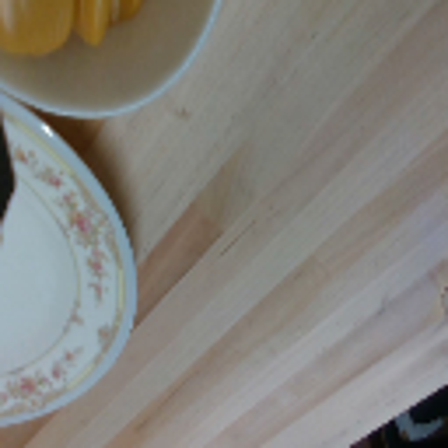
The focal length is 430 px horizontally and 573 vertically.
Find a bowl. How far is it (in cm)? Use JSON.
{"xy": [141, 57], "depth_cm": 17.7}
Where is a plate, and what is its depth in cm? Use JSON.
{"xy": [64, 323], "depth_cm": 30.0}
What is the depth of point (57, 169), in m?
0.228
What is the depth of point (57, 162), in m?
0.226
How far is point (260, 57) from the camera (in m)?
0.223
